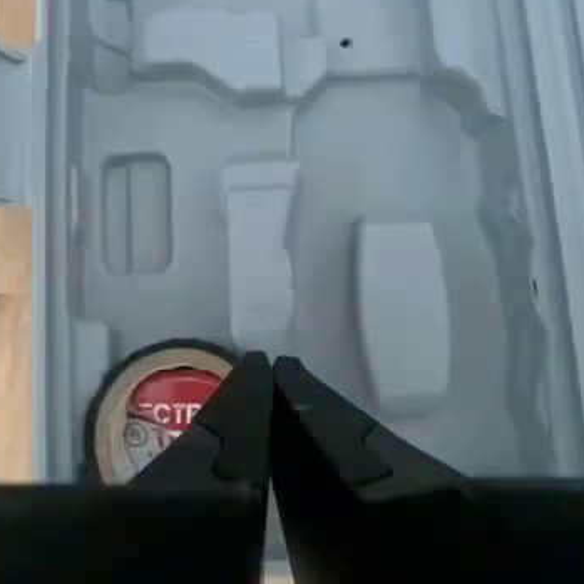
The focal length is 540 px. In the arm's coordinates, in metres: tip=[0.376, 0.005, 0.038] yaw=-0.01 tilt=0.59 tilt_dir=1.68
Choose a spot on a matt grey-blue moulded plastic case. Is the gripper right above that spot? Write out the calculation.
Matt grey-blue moulded plastic case: pixel (353, 233)
Spot straight below the gripper: (273, 391)
Gap right in the picture ≈ 0.022 m
Gap up in the picture ≈ 0.040 m
Picture right, in the arm's axes = (cos(yaw), sin(yaw)) = (cos(-0.01), sin(-0.01)) = (1.000, -0.010)
Picture up, in the arm's axes = (-sin(yaw), cos(yaw)) = (0.010, 1.000)
Move = gap right * picture right + gap up * picture up = 0.022 * (1.000, -0.010) + 0.040 * (0.010, 1.000) = (0.022, 0.040) m
New position = tip + move = (0.376, 0.005) + (0.022, 0.040) = (0.398, 0.045) m
Length of the move = sqrt(0.022^2 + 0.040^2) = 0.046 m
Lined up (within 0.02 m)? 0.046 >= 0.02, so no
